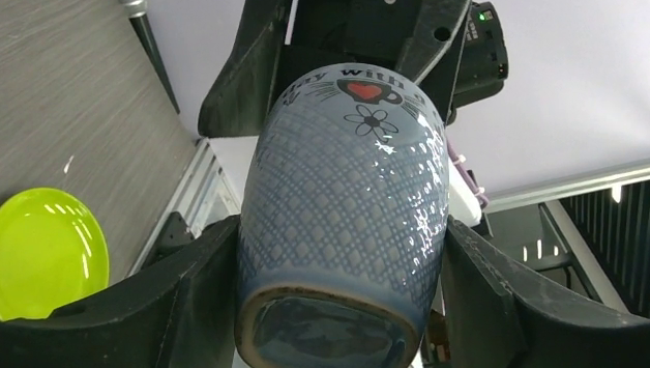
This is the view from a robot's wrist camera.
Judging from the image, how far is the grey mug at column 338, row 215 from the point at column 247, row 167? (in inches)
Around 32.9 in.
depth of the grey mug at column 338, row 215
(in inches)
Looks like 4.3 in.
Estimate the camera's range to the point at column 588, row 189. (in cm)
Depth: 91.4 cm.
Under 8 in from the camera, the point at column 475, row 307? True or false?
True
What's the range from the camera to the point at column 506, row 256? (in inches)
Approximately 3.9 in.
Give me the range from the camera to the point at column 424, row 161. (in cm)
12.8 cm from the camera.
